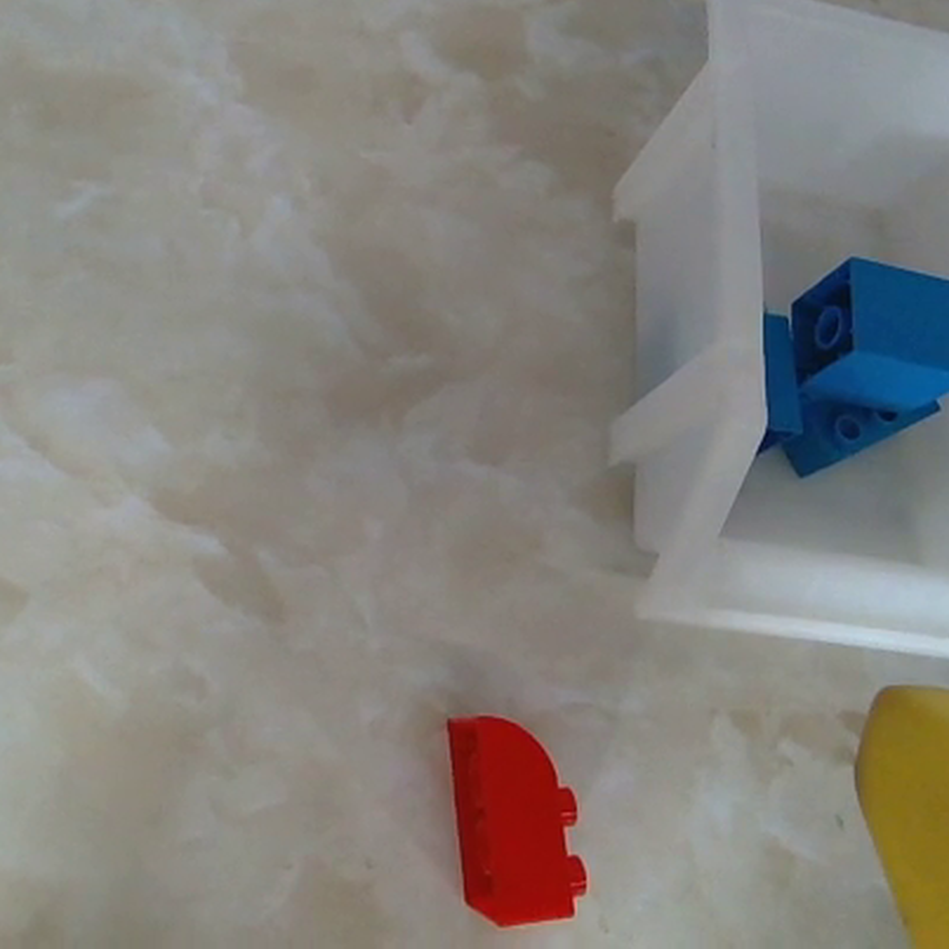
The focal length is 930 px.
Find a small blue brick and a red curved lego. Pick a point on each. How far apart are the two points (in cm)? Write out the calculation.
Small blue brick: pixel (881, 330), depth ≈ 26.3 cm
Red curved lego: pixel (514, 813), depth ≈ 22.6 cm
Gap across the image ≈ 16.3 cm
Depth gap = 26.3 - 22.6 = 3.7 cm
Total distance = √(gap across the image² + depth gap²) = √(16.3² + 3.7²) = 16.7 cm
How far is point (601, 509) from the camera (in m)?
0.291
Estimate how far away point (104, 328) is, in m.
0.282
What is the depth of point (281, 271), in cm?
30.0
